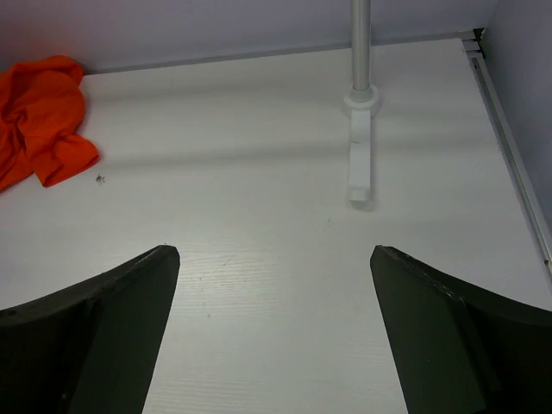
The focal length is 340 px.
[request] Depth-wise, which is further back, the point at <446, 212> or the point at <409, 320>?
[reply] The point at <446, 212>.
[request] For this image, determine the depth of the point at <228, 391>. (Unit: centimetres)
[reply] About 38.2 cm.
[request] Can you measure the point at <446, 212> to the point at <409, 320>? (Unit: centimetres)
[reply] About 38.5 cm.
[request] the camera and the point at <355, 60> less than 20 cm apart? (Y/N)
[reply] N.
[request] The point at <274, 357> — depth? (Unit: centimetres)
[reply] About 39.2 cm.
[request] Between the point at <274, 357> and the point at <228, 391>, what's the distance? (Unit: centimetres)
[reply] About 6.3 cm.
